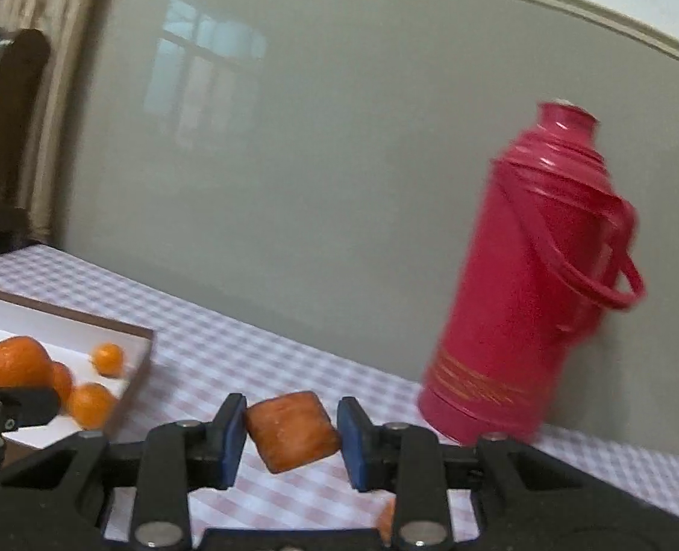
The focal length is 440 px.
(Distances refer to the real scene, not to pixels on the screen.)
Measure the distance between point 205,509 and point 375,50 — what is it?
56.8 centimetres

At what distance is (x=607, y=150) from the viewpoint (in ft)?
1.631

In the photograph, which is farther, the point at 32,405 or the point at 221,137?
the point at 221,137

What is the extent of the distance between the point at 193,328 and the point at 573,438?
0.516m

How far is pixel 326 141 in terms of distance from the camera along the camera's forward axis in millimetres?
595

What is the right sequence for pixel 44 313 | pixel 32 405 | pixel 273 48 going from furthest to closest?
pixel 273 48
pixel 44 313
pixel 32 405

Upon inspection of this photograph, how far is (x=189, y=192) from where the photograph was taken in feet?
2.164

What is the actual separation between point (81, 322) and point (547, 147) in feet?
1.643

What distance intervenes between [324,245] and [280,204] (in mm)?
86

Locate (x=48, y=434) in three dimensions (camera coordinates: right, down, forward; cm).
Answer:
(-22.2, 12.2, 27.8)

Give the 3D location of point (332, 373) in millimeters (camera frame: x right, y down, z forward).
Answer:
(-8, 118, 536)

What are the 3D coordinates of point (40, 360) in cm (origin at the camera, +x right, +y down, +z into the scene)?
(-14.2, 3.9, 17.8)

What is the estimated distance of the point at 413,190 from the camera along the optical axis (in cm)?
57.4

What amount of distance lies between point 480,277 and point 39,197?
75.0 centimetres

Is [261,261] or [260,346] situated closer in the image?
[260,346]

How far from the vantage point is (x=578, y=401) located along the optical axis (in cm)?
54.6

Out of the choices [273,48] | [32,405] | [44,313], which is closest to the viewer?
[32,405]

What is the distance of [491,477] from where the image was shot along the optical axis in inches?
3.03

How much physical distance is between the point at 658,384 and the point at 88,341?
2.381ft

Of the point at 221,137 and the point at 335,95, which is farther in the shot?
the point at 221,137

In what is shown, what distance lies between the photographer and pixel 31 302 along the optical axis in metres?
0.391

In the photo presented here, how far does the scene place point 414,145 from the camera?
1.854 feet

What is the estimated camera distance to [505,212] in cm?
42.1
